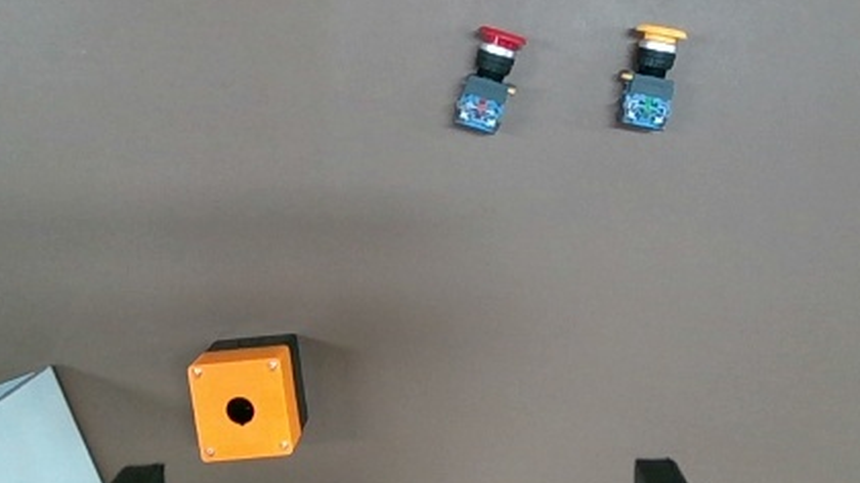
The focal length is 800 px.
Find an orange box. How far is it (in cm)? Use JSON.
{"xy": [246, 383], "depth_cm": 59.9}
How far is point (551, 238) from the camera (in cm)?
64.4
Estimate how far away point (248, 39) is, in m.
0.627
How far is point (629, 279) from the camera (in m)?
0.647
